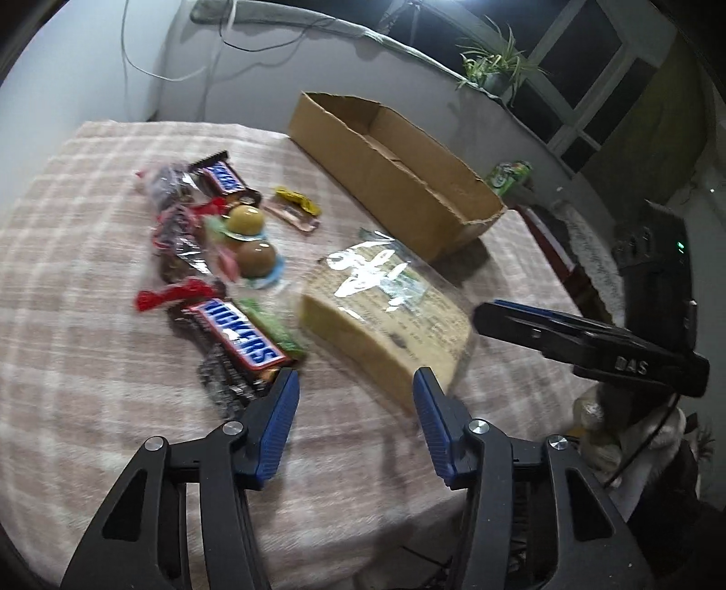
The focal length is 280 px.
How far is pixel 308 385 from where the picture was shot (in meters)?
0.151

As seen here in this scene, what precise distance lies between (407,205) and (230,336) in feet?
0.599

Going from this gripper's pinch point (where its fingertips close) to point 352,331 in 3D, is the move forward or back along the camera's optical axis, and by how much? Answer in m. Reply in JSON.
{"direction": "forward", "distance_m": 0.019}

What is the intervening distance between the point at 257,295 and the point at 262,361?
5.7cm

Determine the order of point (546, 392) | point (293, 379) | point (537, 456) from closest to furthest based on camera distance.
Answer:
point (537, 456) → point (293, 379) → point (546, 392)

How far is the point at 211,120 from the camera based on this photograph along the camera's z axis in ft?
1.803

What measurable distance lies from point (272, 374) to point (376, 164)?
0.660 feet

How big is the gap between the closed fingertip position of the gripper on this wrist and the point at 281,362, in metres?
0.038

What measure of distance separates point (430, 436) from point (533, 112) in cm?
216.6

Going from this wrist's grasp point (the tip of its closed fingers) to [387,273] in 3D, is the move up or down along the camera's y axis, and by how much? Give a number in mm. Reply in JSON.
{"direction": "up", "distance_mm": 52}

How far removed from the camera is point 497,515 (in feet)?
0.140

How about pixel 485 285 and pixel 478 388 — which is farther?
pixel 485 285

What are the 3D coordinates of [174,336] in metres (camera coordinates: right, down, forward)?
(-0.103, 0.020, 0.130)

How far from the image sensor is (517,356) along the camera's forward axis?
0.245 meters

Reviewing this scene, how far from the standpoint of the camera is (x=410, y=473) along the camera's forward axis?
14.1 cm

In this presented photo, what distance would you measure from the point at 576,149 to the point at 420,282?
2.367 metres

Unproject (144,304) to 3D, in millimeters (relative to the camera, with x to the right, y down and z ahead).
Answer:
(-123, 2, 126)

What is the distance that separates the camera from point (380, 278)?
172mm

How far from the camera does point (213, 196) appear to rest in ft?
0.640

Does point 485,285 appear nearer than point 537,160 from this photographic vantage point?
Yes

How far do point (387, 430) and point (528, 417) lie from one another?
152 mm

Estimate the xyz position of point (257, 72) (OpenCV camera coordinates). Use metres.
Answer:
(-0.245, -0.559, 0.478)

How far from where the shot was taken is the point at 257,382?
12.2cm

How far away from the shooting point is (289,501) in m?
0.109

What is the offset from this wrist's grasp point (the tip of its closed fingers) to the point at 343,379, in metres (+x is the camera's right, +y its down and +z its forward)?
(-0.009, 0.012, 0.031)

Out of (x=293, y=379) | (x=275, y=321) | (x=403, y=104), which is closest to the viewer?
(x=293, y=379)
